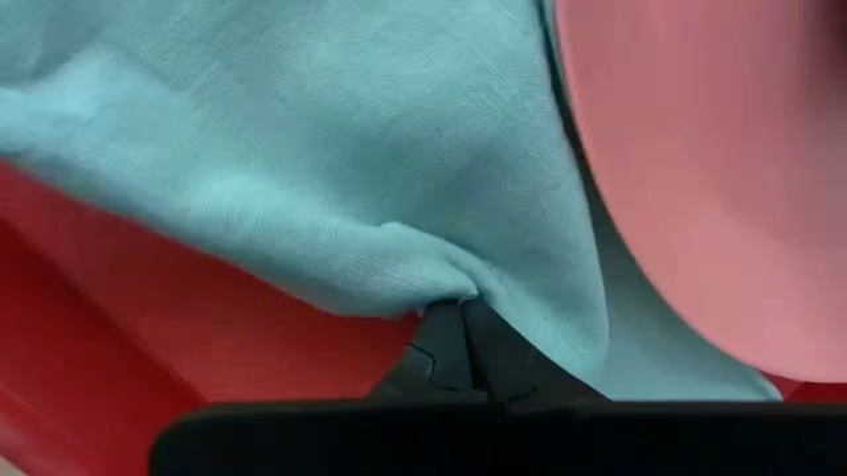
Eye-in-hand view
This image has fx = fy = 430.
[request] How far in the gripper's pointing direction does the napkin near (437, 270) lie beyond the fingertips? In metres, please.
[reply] 0.006 m
